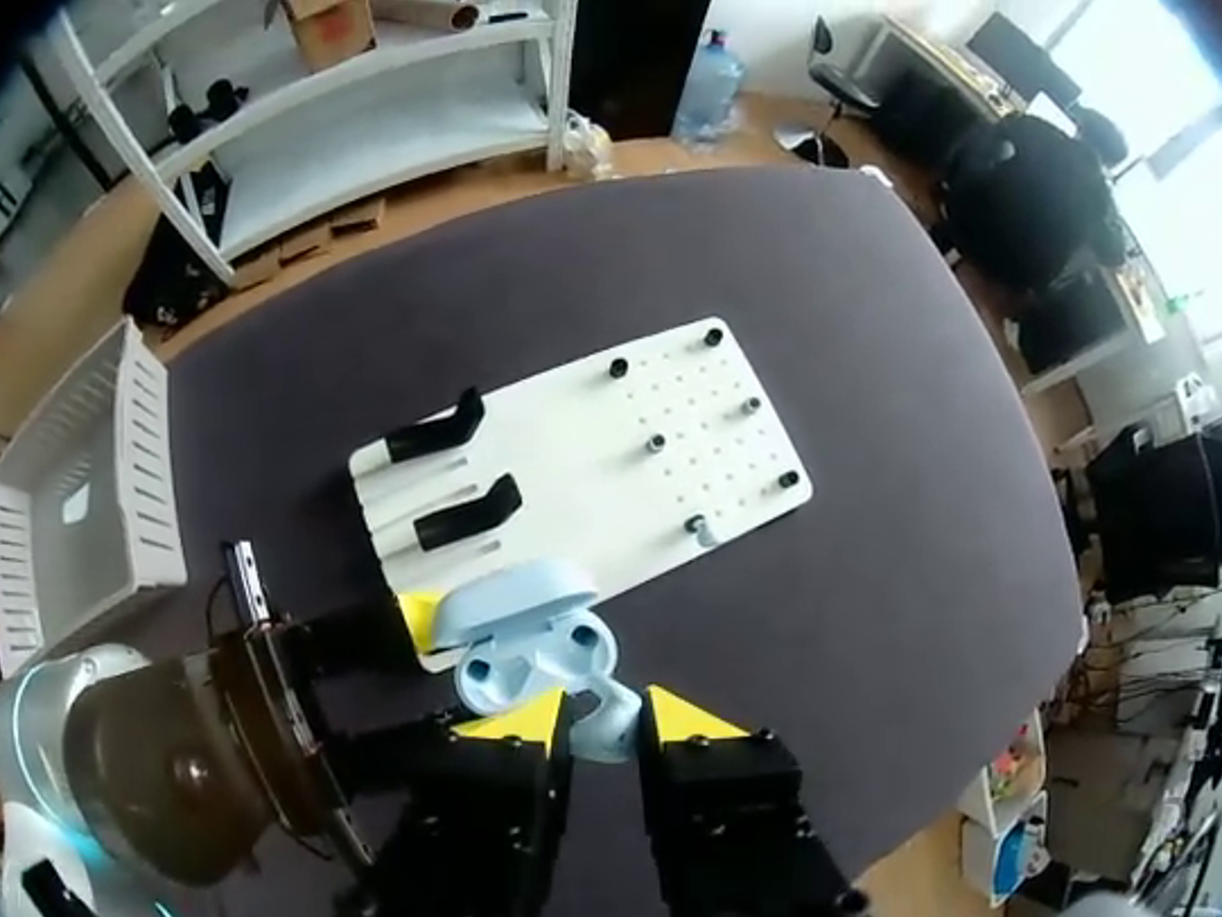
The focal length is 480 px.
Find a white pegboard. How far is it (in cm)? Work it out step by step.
Pixel: (611, 502)
Opposite edges: (534, 378), (623, 590)
Span in the image = sqrt((623 - 534)^2 + (590 - 378)^2) = 230 px
Real span ≈ 15.7 cm
Distance = focal length * real span / span in the image = 480 * 15.7 / 230 = 32.8 cm
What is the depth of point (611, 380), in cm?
32.6
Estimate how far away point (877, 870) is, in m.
0.91
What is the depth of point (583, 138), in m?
1.12
